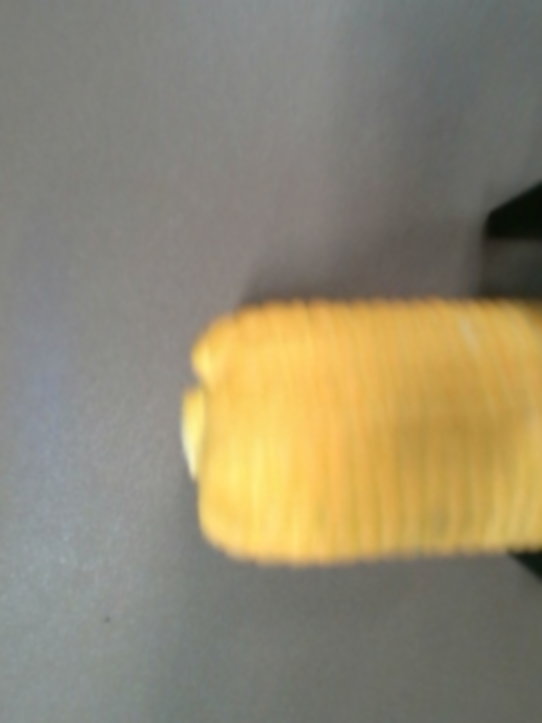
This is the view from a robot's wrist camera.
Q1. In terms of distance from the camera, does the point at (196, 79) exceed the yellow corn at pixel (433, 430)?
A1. Yep.

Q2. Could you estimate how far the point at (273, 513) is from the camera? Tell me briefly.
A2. 4.1 inches from the camera.

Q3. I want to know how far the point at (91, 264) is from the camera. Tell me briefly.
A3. About 5.4 inches.

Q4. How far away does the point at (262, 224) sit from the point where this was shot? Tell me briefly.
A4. 5.4 inches, roughly.

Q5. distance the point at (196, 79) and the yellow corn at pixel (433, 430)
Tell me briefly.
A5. That's roughly 3.9 inches.

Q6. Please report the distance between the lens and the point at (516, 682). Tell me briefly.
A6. Maybe 6.0 inches.

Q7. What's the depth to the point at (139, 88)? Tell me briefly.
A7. Estimated at 5.3 inches.

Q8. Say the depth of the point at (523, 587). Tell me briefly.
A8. 5.9 inches or so.

